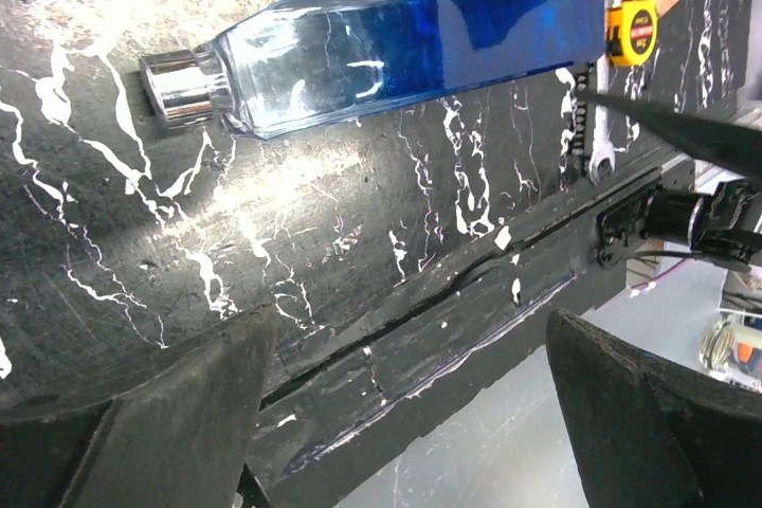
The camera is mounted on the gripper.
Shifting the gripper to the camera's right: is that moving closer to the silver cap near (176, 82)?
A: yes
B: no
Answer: B: no
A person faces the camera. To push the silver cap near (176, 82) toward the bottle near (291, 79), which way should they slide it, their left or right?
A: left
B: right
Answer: A: left
